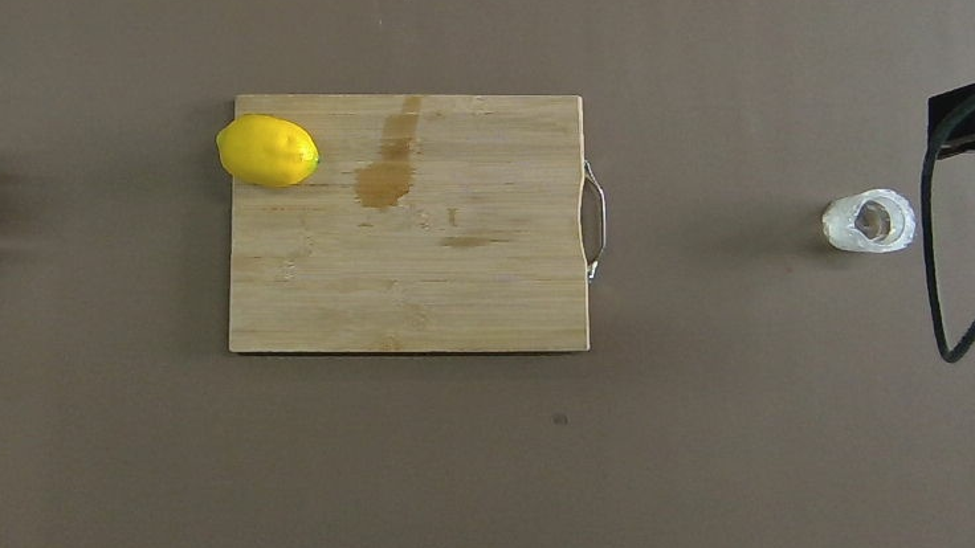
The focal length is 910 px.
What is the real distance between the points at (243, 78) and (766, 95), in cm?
51.5
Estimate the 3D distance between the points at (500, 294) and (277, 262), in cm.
21.1
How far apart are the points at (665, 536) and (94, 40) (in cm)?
72.2
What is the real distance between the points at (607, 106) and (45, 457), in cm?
62.5
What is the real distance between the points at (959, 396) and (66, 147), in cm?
88.3
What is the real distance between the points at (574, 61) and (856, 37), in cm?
28.0
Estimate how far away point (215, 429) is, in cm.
84.5
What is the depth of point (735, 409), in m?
0.85
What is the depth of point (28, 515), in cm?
82.3
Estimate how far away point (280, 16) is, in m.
0.90
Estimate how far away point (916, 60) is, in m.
0.90
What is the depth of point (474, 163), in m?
0.86
